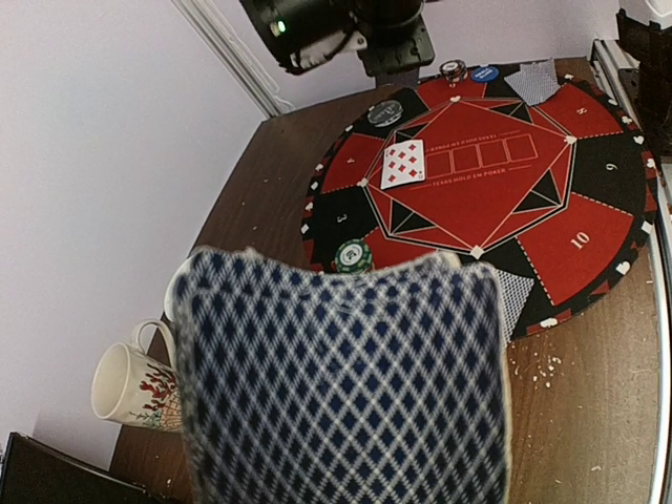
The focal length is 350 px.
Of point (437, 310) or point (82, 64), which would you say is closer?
point (437, 310)

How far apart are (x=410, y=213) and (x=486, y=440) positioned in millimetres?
389

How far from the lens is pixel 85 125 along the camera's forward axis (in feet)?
1.469

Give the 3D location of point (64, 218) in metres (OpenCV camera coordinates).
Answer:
(-0.444, -0.068, 0.432)

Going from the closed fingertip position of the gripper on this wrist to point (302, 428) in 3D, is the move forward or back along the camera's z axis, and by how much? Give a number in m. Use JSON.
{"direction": "back", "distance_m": 0.045}

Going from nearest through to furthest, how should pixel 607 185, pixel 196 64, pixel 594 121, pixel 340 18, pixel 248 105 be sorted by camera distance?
pixel 340 18 < pixel 607 185 < pixel 594 121 < pixel 196 64 < pixel 248 105

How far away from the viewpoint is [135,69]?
20.25 inches

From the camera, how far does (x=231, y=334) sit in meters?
0.049

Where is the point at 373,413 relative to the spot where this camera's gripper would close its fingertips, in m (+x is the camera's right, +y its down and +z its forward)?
(0.003, -0.030, -0.045)

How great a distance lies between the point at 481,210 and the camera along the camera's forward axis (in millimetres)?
377

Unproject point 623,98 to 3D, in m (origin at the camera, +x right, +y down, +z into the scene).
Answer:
(0.390, -0.231, 0.355)

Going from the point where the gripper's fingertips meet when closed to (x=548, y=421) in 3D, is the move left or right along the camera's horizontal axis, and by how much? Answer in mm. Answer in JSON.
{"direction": "right", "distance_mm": 167}

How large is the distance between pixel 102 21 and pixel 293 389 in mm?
742

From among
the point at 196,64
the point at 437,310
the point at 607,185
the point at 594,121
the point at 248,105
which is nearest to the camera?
the point at 437,310

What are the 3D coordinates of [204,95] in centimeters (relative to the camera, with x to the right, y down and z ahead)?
(-30.4, -35.7, 65.6)

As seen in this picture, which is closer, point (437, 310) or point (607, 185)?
point (437, 310)

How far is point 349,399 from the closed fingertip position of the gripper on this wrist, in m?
0.055

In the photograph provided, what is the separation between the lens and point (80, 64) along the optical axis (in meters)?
0.419

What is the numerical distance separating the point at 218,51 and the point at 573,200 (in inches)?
29.88

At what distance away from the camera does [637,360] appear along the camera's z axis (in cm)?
22.4

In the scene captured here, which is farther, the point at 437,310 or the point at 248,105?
the point at 248,105

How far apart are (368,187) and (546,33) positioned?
0.440m

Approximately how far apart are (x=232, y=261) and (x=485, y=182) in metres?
0.400

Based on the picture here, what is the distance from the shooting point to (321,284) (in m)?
0.055

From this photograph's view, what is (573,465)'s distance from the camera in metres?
0.211

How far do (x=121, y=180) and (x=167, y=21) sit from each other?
36.1cm

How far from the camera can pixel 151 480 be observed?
39.2 cm
